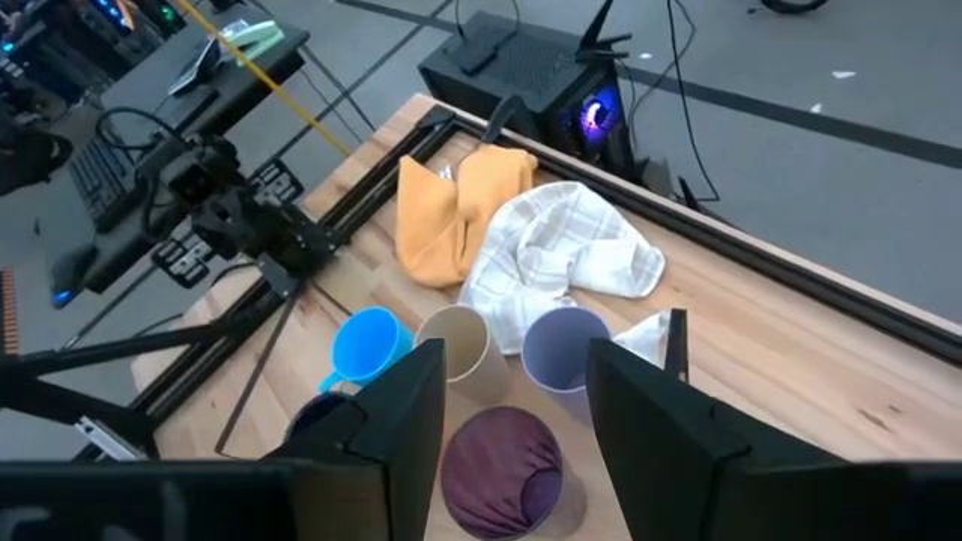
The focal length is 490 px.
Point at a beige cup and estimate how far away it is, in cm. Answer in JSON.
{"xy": [478, 373], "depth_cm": 45.5}
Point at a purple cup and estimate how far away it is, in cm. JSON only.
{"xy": [513, 490], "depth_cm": 35.7}
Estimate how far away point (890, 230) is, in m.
1.345
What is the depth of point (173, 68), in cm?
124.1
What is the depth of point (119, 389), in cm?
89.5
